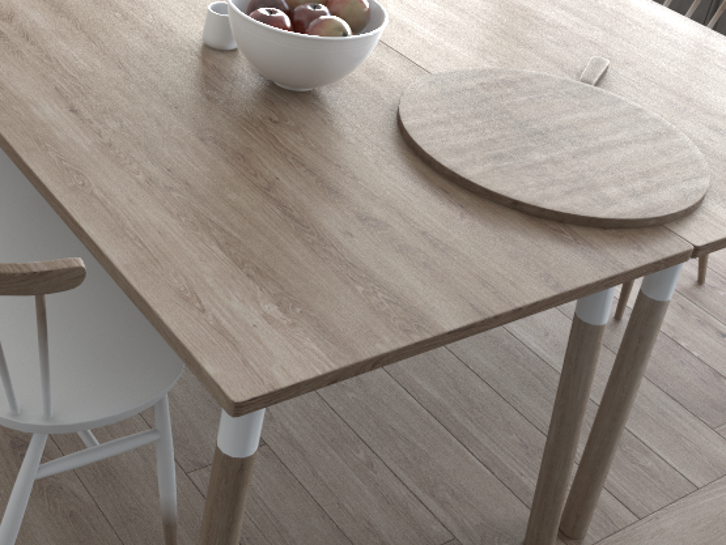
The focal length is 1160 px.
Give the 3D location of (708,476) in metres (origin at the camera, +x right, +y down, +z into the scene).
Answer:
(0.77, 0.45, 2.71)

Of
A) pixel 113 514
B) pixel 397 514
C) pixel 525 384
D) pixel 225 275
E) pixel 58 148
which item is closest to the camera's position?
pixel 225 275

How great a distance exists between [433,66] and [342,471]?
2.89ft

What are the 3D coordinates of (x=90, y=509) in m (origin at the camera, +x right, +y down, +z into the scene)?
(-0.53, 0.46, 2.26)

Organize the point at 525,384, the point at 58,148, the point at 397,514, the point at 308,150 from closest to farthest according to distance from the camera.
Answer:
the point at 58,148 < the point at 308,150 < the point at 397,514 < the point at 525,384

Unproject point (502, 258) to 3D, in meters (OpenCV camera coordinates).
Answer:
(0.22, -0.02, 1.87)

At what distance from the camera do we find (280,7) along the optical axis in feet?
7.16

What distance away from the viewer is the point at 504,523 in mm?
2455

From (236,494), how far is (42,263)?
438 millimetres

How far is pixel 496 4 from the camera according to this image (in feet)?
9.33

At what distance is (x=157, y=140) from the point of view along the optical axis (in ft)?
6.48

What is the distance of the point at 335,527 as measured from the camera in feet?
7.71

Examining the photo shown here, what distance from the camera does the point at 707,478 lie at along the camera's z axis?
106 inches

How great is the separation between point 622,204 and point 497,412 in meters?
0.83

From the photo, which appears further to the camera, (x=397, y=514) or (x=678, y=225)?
(x=397, y=514)

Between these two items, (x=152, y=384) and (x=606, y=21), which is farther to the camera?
(x=606, y=21)

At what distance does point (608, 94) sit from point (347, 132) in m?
0.64

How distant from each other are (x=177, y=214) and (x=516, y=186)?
0.61 metres

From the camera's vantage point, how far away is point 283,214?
1850mm

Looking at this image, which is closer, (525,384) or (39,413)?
(39,413)

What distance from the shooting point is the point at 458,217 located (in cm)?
195

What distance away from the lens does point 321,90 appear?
7.41 ft

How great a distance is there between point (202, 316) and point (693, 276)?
7.15ft
